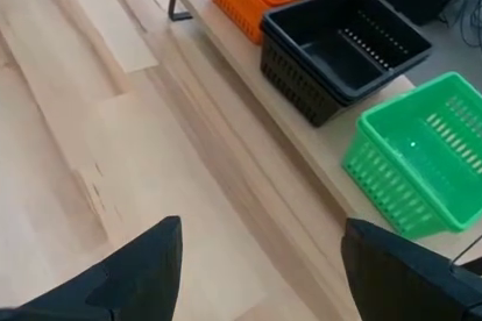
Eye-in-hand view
[request] How far forward along the gripper's pointing direction does the black basket seen at x=346, y=45 sit relative to the gripper's fingertips (cm)? Format: JSON
[reply] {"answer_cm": 36.1}
[request] Tell me the distance from the viewpoint to the green basket seen at x=439, y=156. [cm] Format: JSON
[reply] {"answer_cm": 39.5}
[request] left/right + up/down from the gripper's centerline to the black basket seen at x=346, y=45
[cm] Format: JSON Count left and down as positive.
[reply] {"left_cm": -12.0, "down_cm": -3.1}
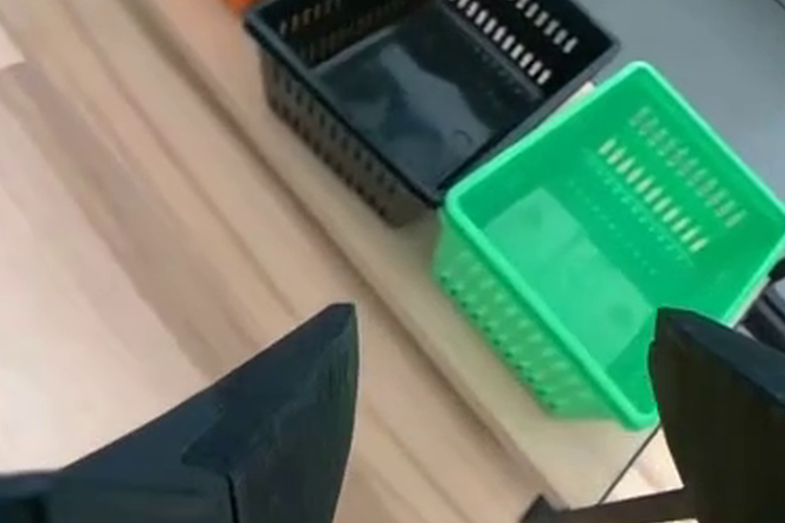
[request] How far forward along the gripper's pointing direction does the green basket seen at x=615, y=224 sit relative to the gripper's fingertips (cm)? Format: JSON
[reply] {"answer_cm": 25.1}
[request] Tell me the distance from the viewpoint to the black basket seen at x=426, y=43. [cm] Format: JSON
[reply] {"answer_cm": 38.1}
[request] left/right + up/down from the gripper's centerline to the black basket seen at x=426, y=43
[cm] Format: JSON Use signs: + is left and down.
[reply] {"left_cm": 2.4, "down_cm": -0.8}
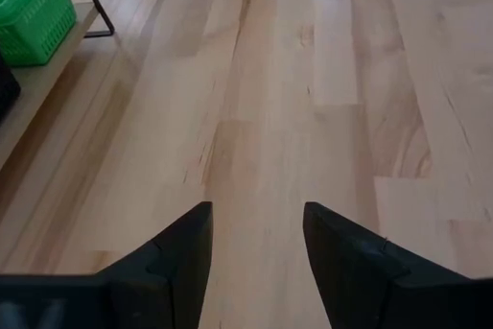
[request] How far forward along the gripper's pointing direction does the green basket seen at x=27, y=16 sit relative to the gripper's fingertips (cm)? Format: JSON
[reply] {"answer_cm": 25.0}
[request] left/right + up/down from the gripper's centerline to the green basket
[cm] Format: JSON Use signs: + is left and down.
[reply] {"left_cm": 22.4, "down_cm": -9.2}
